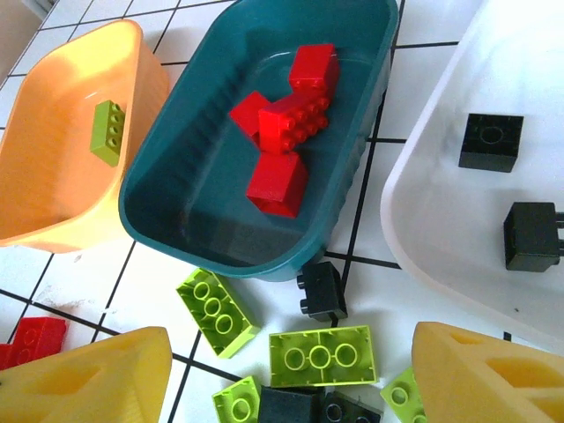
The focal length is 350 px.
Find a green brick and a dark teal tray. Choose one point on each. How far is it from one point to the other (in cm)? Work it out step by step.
Green brick: pixel (336, 356), depth ~ 20.5 cm
Dark teal tray: pixel (185, 206), depth ~ 31.0 cm
Gap in the image plane ~ 14.9 cm
Depth gap = 31.0 - 20.5 = 10.5 cm
Distance = sqrt(gap in the image plane**2 + depth gap**2) = sqrt(14.9**2 + 10.5**2) = 18.2 cm
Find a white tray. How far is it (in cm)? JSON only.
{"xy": [445, 211], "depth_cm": 23.5}
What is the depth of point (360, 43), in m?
0.302
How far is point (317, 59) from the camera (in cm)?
29.1
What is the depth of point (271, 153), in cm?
26.9
